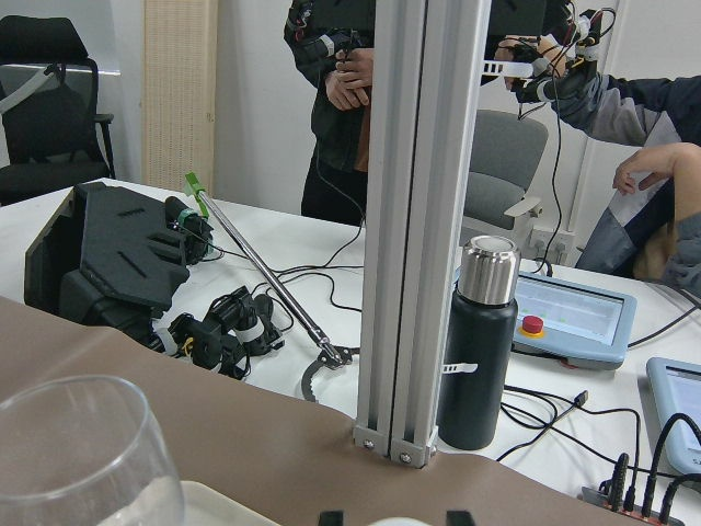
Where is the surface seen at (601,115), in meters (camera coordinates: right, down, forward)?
(0.589, -0.344, 1.193)

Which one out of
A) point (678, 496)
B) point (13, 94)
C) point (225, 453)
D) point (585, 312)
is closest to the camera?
point (225, 453)

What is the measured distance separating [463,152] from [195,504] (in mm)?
319

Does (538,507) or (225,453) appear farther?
(225,453)

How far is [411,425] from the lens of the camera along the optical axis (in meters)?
0.410

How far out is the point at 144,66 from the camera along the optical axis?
96.64 inches

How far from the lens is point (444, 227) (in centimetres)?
33.1

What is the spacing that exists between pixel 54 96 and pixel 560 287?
2.830 m

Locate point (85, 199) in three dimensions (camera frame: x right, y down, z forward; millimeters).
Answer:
(-401, -93, 763)

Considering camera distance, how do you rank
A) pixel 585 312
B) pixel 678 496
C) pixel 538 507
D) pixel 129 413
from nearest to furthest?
pixel 129 413 → pixel 538 507 → pixel 678 496 → pixel 585 312

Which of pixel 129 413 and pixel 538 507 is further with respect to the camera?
pixel 538 507

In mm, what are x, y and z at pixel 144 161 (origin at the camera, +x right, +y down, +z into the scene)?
(-1075, -516, 2621)

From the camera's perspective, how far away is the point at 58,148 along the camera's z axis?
2.779 m

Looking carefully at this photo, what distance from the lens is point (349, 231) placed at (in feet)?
3.904

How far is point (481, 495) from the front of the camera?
1.294ft

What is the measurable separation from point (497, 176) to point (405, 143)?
1.850 metres

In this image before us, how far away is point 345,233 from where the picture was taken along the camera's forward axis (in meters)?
1.176

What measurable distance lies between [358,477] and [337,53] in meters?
0.965

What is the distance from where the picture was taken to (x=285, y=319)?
81.8 centimetres

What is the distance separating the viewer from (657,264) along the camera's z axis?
1.109 metres

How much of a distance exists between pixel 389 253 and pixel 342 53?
888mm

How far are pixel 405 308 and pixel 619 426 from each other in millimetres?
418

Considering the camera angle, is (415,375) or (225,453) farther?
(225,453)
